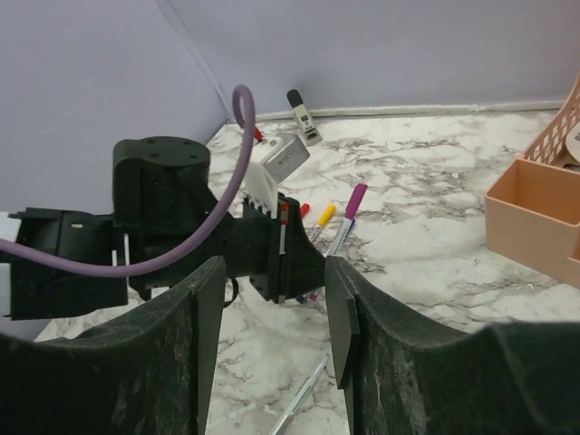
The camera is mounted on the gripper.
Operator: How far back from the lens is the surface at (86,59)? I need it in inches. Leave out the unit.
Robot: 26.0
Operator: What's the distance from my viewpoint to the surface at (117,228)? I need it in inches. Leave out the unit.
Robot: 10.0
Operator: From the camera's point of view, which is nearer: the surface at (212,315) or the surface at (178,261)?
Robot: surface at (212,315)
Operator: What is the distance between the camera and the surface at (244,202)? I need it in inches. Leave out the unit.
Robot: 14.2
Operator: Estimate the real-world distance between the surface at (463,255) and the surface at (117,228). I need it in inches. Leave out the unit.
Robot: 14.5
